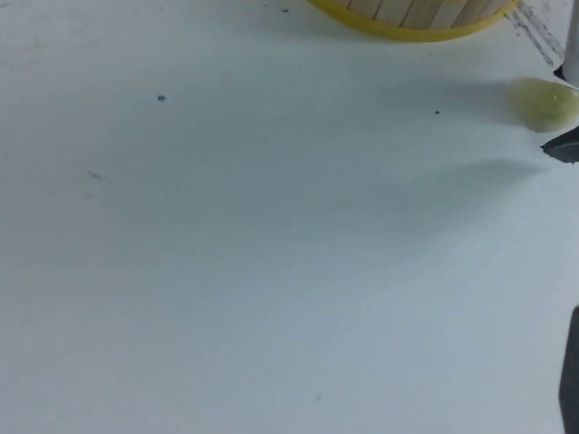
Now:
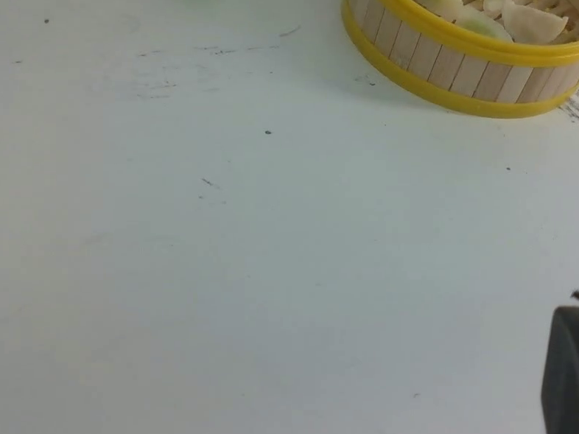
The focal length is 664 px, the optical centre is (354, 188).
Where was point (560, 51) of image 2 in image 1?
out of view
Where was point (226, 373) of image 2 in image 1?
[130, 404]
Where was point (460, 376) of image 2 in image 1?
[362, 375]
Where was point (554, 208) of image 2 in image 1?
[480, 161]
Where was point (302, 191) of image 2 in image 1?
[203, 176]
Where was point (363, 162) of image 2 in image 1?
[272, 127]
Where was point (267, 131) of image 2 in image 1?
[159, 97]
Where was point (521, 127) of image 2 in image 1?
[457, 51]
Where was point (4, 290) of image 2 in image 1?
out of view
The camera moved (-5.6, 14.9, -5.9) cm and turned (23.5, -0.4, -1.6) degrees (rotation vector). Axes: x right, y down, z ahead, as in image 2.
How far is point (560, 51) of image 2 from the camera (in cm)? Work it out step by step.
In image 1: out of view, so can't triangulate
Estimated depth ~ 49.4 cm
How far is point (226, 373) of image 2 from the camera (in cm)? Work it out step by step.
In image 1: (130, 404)
Lens distortion: small
Corrected for the turn = (130, 404) rotated by (-23.5, 0.4, 1.6) degrees = (64, 765)
Shift in y = 765 - 373 = 392 px
Pixels from centre = 765 - 188 = 577 px
Depth = (focal length * move down - pixels from centre * move ahead) / shift = (664 * 14.9 - 577 * (-5.9)) / 392 = (9893.6 - (-3404.3)) / 392 = 13297.9 / 392 = 33.9 cm
